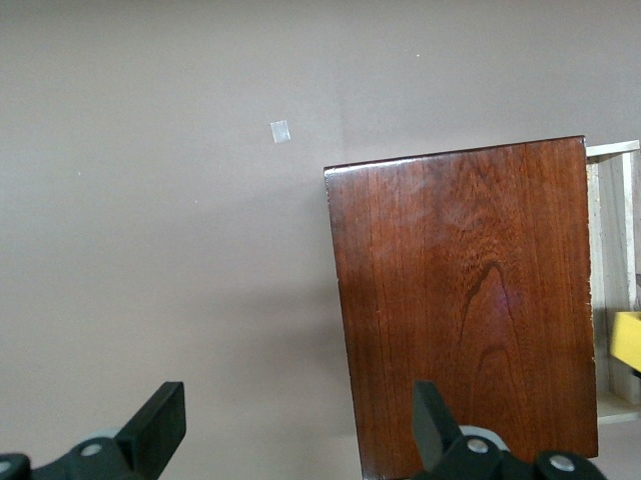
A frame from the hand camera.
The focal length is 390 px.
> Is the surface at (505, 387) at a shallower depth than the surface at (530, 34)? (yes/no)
yes
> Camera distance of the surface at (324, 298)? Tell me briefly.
It's 605 millimeters away.
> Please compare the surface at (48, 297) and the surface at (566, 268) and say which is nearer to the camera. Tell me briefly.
The surface at (566, 268) sits closer.
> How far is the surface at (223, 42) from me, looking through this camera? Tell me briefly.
I'd say 558 millimeters.
